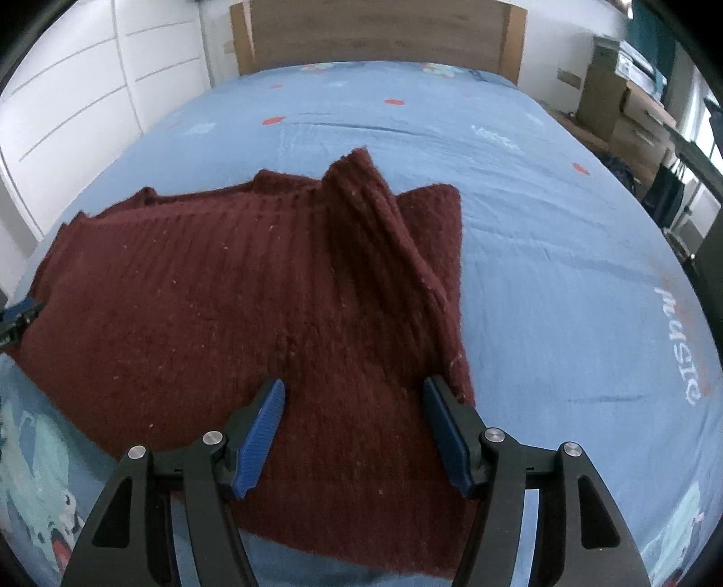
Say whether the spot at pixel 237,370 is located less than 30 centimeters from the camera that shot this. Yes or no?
Yes.
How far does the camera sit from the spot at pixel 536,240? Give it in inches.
7.9 inches or so.
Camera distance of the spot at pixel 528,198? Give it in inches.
It's about 9.4 inches away.
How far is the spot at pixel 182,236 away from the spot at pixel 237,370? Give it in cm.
approx 11.2 centimeters
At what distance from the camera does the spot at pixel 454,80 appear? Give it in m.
I'd say 0.711 meters.
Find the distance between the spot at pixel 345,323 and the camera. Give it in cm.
That's 13.1 centimeters.
